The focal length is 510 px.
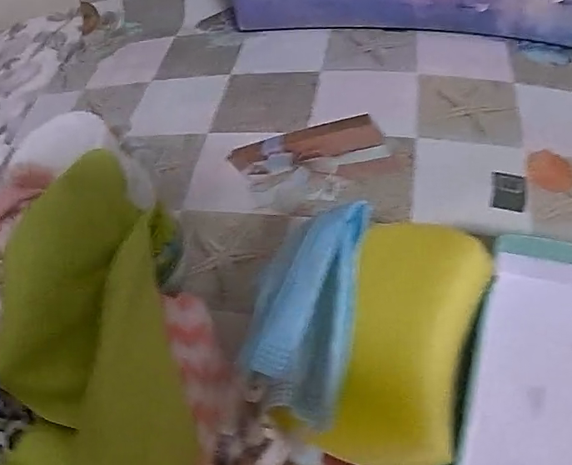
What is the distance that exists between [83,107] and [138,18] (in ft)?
0.392

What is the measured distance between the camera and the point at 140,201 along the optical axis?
21.8 cm

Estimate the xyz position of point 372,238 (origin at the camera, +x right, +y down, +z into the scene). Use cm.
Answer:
(3.6, 0.2, 21.2)

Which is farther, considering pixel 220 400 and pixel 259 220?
pixel 259 220

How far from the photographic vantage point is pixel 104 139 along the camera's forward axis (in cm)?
19.9

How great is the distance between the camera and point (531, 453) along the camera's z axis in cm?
18.8

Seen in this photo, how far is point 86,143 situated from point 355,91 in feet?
0.628

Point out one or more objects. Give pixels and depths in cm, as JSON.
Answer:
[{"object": "pale blue folded cloth", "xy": [306, 310], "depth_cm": 18.0}, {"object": "lime-green felt cloth", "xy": [96, 351], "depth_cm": 16.6}, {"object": "yellow foam sponge", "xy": [404, 342], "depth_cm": 18.1}, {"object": "checked tablecloth", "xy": [461, 123], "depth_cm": 29.8}]

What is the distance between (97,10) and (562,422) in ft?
1.639

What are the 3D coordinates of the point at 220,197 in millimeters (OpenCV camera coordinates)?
(-38, -21, 300)

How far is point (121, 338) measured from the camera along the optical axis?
169 millimetres

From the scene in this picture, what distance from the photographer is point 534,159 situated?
27.5cm

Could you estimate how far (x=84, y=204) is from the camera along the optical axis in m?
0.179

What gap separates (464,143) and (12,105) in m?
0.382

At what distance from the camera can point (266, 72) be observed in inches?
14.05

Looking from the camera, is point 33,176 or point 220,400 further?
point 220,400

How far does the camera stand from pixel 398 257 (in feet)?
0.657

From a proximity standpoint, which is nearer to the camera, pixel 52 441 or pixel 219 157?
pixel 52 441
